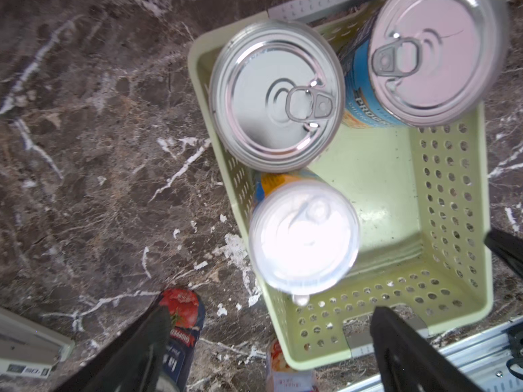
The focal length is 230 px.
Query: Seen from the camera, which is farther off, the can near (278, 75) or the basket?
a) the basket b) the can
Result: a)
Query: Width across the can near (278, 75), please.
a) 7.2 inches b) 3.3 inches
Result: b)
